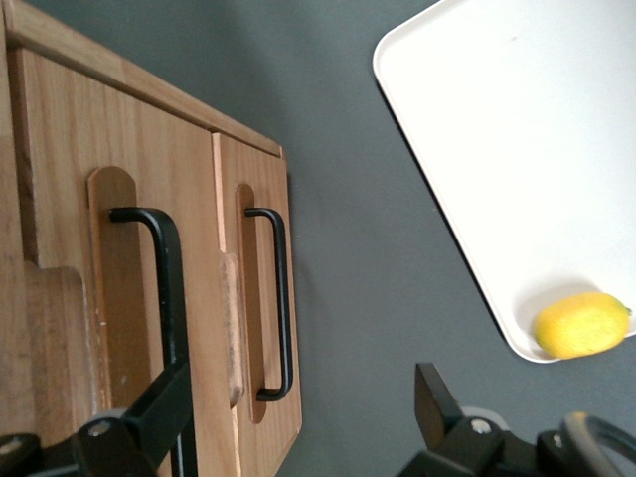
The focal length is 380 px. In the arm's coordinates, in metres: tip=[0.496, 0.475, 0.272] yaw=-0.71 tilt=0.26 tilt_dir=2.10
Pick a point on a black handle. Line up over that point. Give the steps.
Black handle: pixel (265, 395)
Where the gripper would land: (379, 273)
Error right in the picture ≈ -0.086 m
Error up in the picture ≈ -0.091 m
Picture right, in the arm's axes = (cos(yaw), sin(yaw)) = (cos(-0.71), sin(-0.71)) = (0.758, -0.652)
Picture up, in the arm's axes = (-sin(yaw), cos(yaw)) = (0.652, 0.758)
Move = error right × picture right + error up × picture up = -0.086 × (0.758, -0.652) + (-0.091) × (0.652, 0.758) = (-0.125, -0.013) m
Goal = tip + move = (0.496, 0.475) + (-0.125, -0.013) = (0.371, 0.462) m
Distance to move = √((-0.125)² + (-0.013)²) = 0.126 m
Lined up before moving (within 0.02 m)? 0.126 ≥ 0.02, so no
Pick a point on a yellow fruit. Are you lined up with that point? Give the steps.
Yellow fruit: pixel (586, 323)
Where the gripper would land: (379, 273)
Error right in the picture ≈ 0.192 m
Error up in the picture ≈ -0.038 m
Picture right, in the arm's axes = (cos(yaw), sin(yaw)) = (cos(-0.71), sin(-0.71)) = (0.758, -0.652)
Picture up, in the arm's axes = (-sin(yaw), cos(yaw)) = (0.652, 0.758)
Move = error right × picture right + error up × picture up = 0.192 × (0.758, -0.652) + (-0.038) × (0.652, 0.758) = (0.121, -0.154) m
Goal = tip + move = (0.496, 0.475) + (0.121, -0.154) = (0.617, 0.321) m
Distance to move = √(0.121² + (-0.154)²) = 0.196 m
Lined up (within 0.02 m)? 0.196 ≥ 0.02, so no
